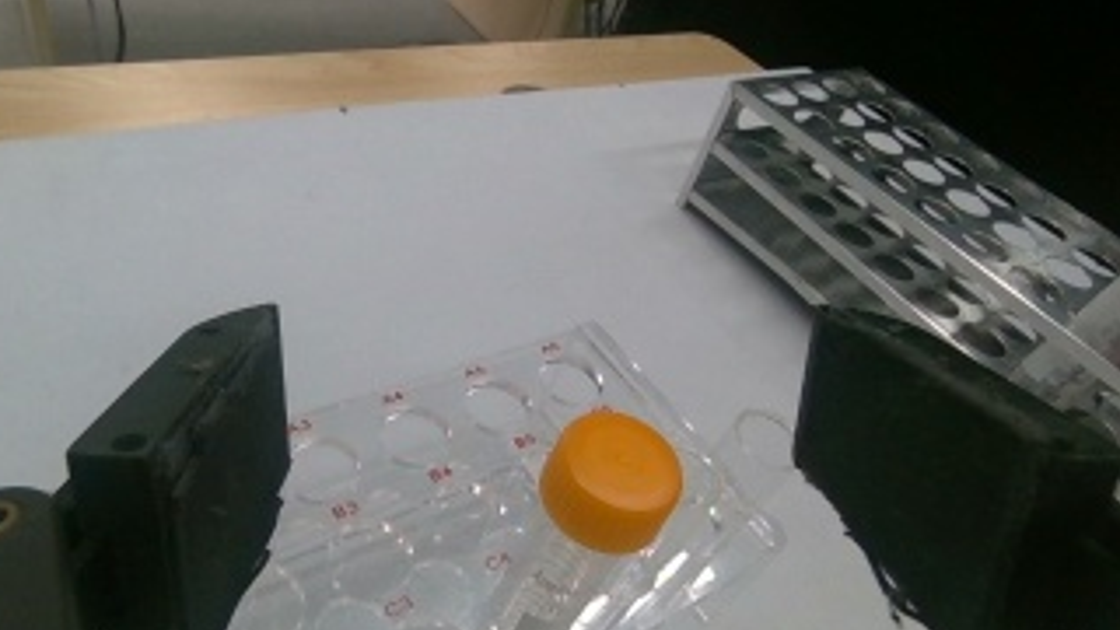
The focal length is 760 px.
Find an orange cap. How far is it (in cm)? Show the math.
Location: (610, 474)
Opposite edges: (577, 541), (643, 426)
Size in pixels = sqrt((643 - 577)**2 + (541 - 426)**2) = 133 px
Actual size ~ 2.2 cm
Depth = focal length * actual size / size in pixels = 760 * 2.2 / 133 = 12.6 cm
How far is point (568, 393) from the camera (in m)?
0.200
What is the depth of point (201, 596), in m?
0.072
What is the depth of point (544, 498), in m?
0.123
